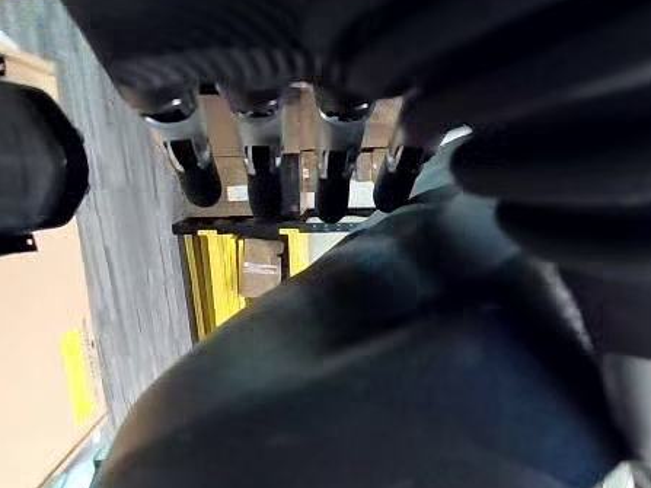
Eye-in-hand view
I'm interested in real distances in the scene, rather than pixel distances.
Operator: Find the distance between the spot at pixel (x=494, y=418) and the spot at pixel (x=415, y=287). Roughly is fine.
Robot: 4 centimetres
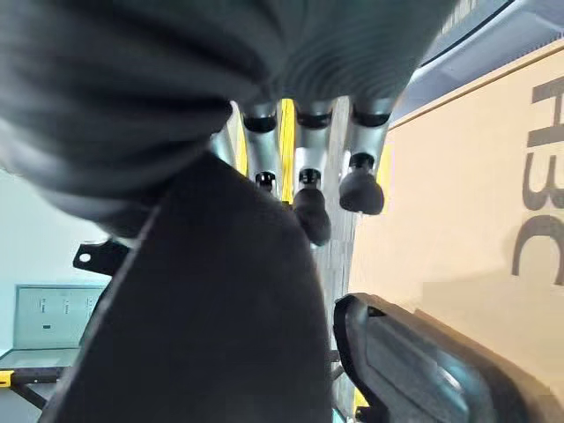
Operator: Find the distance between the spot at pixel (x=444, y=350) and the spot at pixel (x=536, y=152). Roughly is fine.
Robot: 20 centimetres
